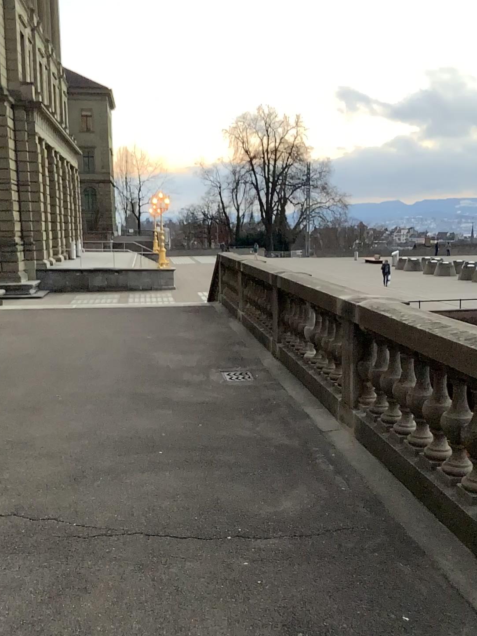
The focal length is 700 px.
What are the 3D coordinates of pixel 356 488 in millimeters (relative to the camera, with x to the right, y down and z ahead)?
(744, 1076, 4382)

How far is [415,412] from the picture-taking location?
4.54 m

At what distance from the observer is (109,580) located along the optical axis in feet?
10.3

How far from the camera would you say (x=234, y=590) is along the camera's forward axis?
3093 mm

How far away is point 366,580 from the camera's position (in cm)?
323

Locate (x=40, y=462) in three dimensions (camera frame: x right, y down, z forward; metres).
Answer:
(-1.31, 0.96, 4.67)

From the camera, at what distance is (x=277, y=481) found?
444cm

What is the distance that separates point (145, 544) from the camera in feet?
11.5

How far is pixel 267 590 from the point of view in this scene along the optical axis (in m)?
3.10

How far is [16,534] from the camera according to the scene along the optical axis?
11.8ft

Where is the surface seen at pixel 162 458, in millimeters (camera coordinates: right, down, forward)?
(-522, 964, 4794)

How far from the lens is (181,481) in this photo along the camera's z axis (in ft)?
14.4
